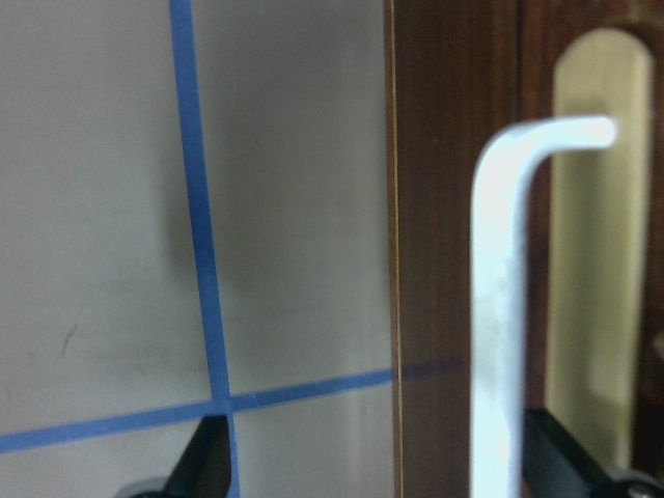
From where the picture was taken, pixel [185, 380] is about 26.2 cm away.
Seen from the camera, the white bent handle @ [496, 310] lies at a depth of 12.2 cm.
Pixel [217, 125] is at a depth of 24.2 cm.
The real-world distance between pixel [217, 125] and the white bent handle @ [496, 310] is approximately 17.5 cm.
